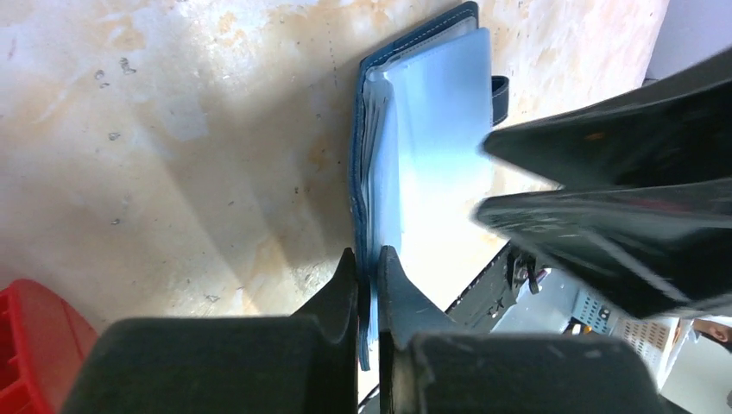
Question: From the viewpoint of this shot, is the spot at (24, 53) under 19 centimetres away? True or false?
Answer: True

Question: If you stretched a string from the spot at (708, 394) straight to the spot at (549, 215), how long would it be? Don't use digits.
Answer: Four hundred ninety-three centimetres

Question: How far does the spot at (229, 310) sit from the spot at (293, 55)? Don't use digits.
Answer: Ten centimetres

